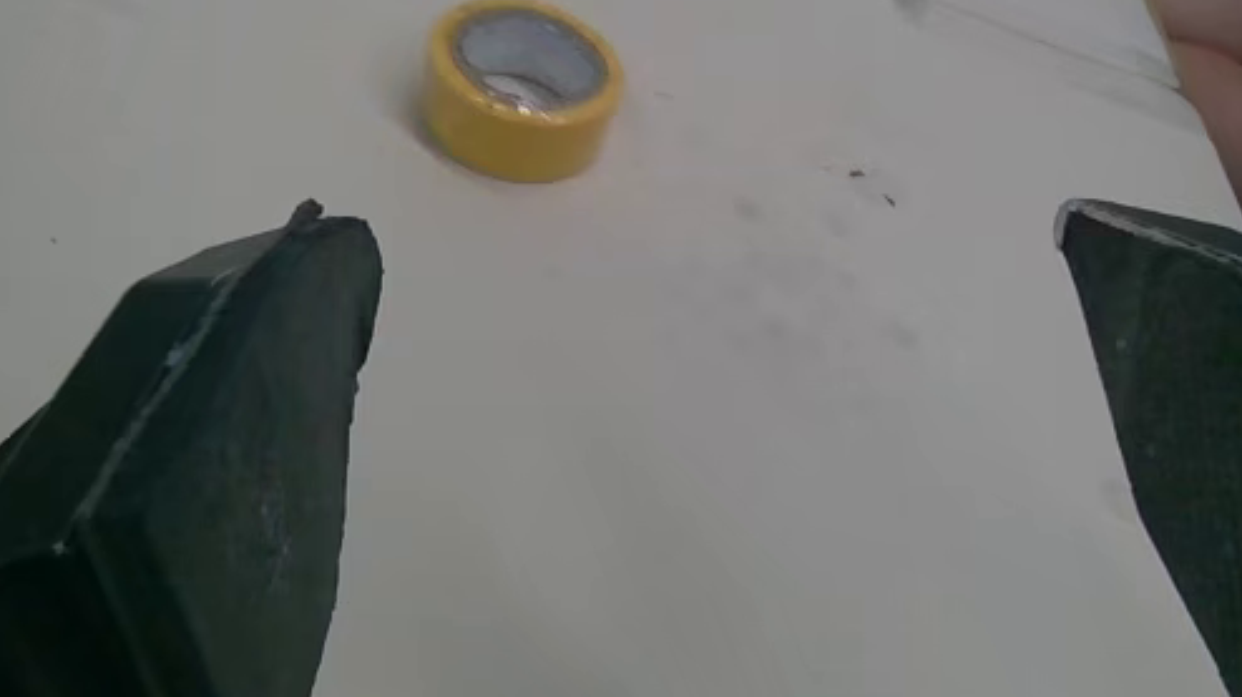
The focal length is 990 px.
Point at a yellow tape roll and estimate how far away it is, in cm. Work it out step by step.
Position in the image: (521, 79)
Edges: (425, 79), (617, 100)
Apparent size = sqrt((617 - 425)^2 + (100 - 79)^2) = 193 px
True size ≈ 4.5 cm
Distance from the camera = focal length * true size / apparent size = 990 * 4.5 / 193 = 23.1 cm
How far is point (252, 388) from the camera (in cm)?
6.8
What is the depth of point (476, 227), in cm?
22.4
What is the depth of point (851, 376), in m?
0.228
